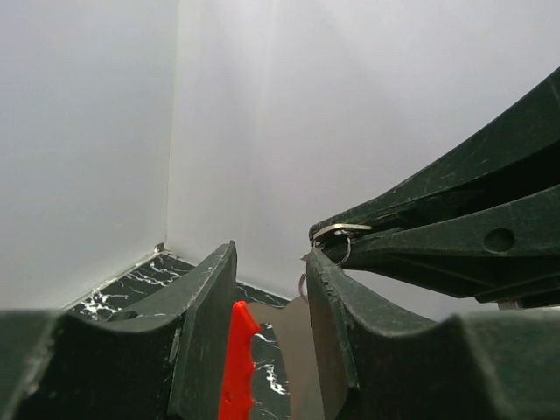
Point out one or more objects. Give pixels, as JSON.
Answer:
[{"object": "keys", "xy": [284, 351]}, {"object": "small wire ring", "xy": [343, 250]}]

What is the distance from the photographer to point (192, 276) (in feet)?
0.344

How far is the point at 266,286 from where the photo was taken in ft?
2.872

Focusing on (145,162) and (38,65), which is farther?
(145,162)

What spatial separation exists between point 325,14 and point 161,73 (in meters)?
0.386

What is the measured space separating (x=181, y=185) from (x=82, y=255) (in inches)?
11.57

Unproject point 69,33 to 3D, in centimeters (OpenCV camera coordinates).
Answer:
(-34.8, -30.4, 57.7)

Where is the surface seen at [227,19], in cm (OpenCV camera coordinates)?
(-9.7, -41.0, 72.4)

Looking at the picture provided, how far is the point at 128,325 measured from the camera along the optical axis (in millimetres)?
65

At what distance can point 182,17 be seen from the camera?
2.511 ft

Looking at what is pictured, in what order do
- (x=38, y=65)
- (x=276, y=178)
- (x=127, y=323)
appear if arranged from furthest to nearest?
(x=276, y=178) > (x=38, y=65) > (x=127, y=323)

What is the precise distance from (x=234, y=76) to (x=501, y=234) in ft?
2.388

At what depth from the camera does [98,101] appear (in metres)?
0.661

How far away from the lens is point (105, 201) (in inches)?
29.18

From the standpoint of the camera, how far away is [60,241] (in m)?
0.663

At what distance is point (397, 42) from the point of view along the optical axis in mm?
611

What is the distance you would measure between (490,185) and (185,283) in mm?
114

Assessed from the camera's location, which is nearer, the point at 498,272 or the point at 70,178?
the point at 498,272
